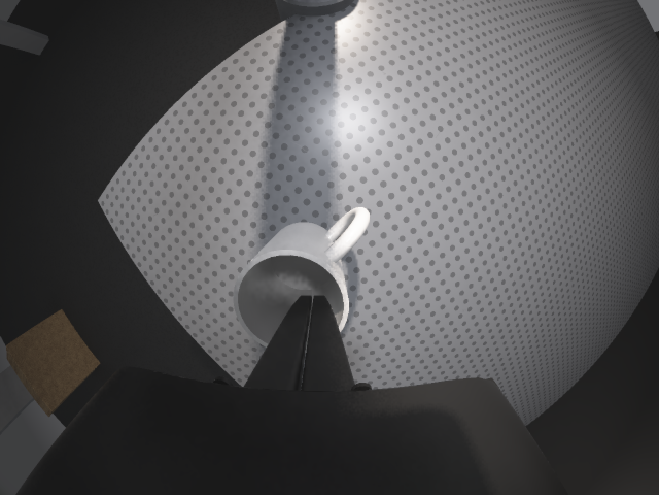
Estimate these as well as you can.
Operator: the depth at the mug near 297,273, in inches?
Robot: Estimated at 9.5 inches.
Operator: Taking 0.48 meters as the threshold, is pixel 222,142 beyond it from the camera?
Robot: No.
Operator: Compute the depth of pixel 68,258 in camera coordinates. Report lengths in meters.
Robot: It's about 0.911 meters away.
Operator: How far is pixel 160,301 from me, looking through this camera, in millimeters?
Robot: Pixel 160,301 sits about 964 millimeters away.
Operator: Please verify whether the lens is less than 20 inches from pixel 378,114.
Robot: Yes.
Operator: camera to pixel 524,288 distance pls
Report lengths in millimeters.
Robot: Roughly 254 millimeters from the viewpoint.
